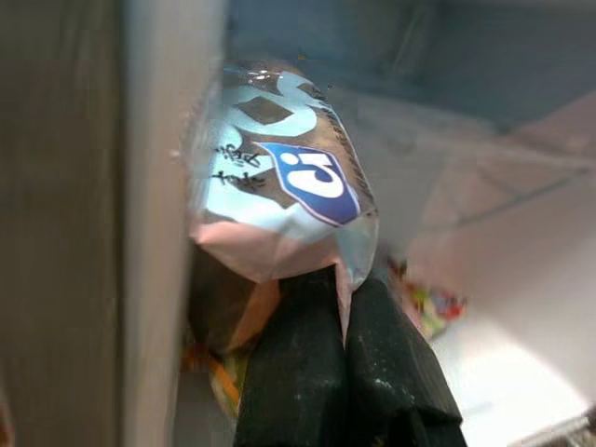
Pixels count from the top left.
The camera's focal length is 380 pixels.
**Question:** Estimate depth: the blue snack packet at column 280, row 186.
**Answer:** About 67 millimetres.

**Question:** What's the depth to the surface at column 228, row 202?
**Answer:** The depth is 62 millimetres.

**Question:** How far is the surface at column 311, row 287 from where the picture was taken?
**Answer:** Depth: 68 millimetres.

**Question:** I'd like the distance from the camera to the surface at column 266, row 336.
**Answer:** Depth: 67 millimetres.

